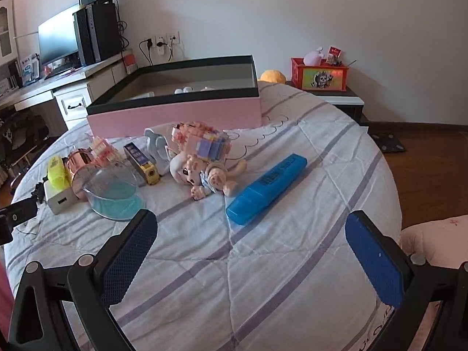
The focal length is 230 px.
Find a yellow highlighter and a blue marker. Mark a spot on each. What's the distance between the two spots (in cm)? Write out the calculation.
Yellow highlighter: at (57, 178), depth ≈ 18.6 cm
Blue marker: at (264, 191), depth ≈ 19.2 cm
Gap across the image ≈ 23.2 cm
Depth gap = 19.2 - 18.6 = 0.6 cm
Total distance = sqrt(gap across the image^2 + depth gap^2) = sqrt(23.2^2 + 0.6^2) = 23.2 cm
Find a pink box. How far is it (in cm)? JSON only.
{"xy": [143, 100], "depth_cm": 28.9}
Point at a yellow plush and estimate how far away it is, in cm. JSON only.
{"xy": [271, 75], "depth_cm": 118.4}
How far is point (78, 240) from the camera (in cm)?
15.5
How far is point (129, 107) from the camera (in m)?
0.293
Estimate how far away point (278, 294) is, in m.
0.126
